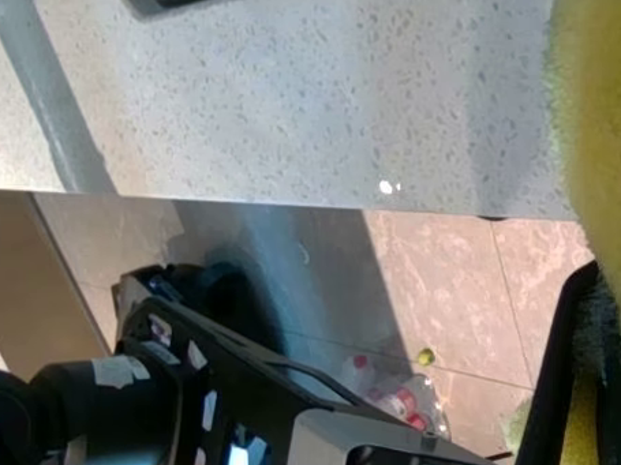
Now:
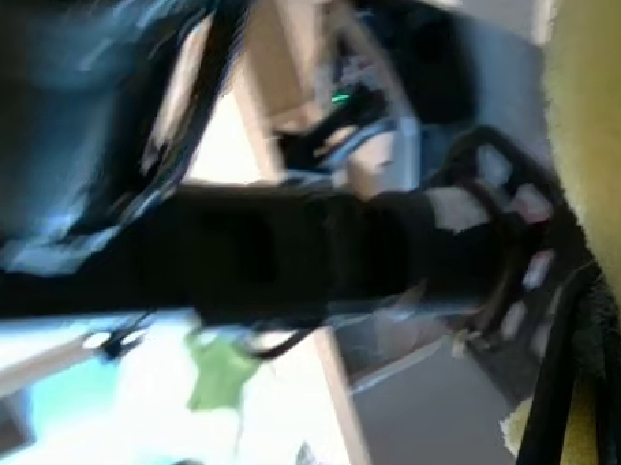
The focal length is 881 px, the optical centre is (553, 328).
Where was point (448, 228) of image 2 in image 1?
[109, 384]
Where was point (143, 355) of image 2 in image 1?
out of view
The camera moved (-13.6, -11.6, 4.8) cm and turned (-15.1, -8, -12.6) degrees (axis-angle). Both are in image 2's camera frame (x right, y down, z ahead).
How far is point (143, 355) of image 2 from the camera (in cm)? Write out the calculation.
In image 1: out of view, so can't triangulate
Estimated depth ≈ 169.3 cm
